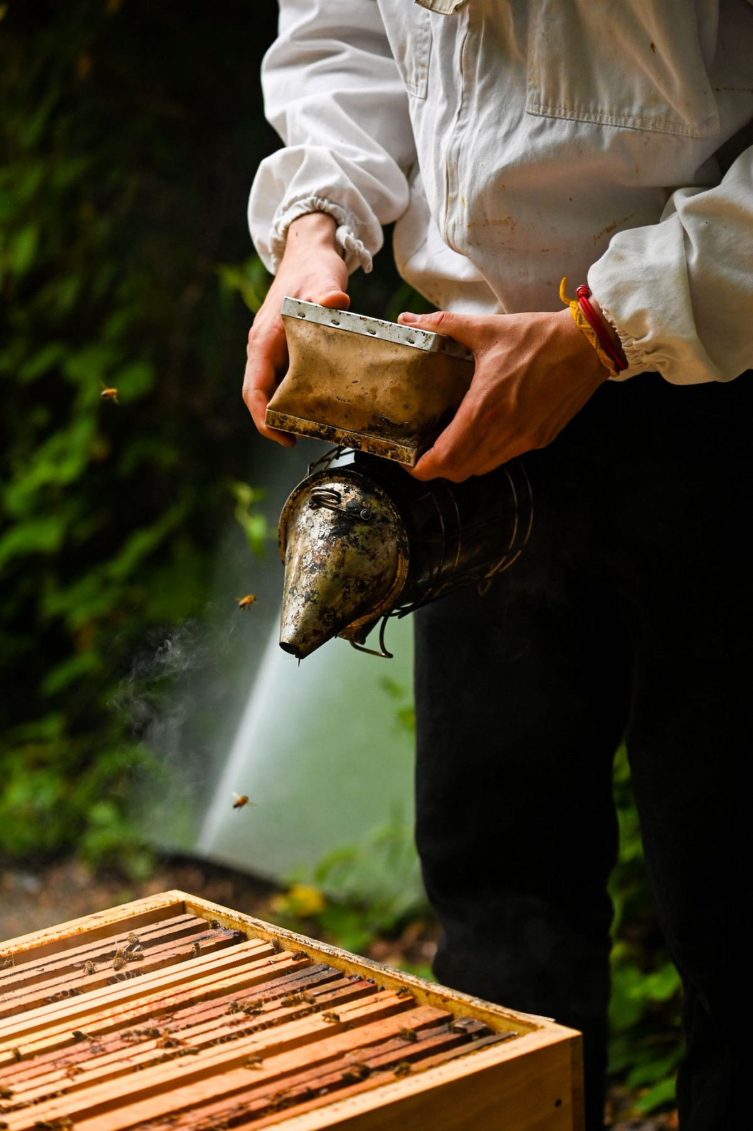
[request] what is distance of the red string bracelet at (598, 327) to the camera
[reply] about 1.23 metres
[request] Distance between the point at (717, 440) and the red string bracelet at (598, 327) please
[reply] about 0.14 metres
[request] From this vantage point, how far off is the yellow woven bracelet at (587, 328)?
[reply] about 1.23 metres
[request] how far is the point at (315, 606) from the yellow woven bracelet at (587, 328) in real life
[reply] about 0.26 metres
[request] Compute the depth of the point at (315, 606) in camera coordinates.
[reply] about 1.24 metres
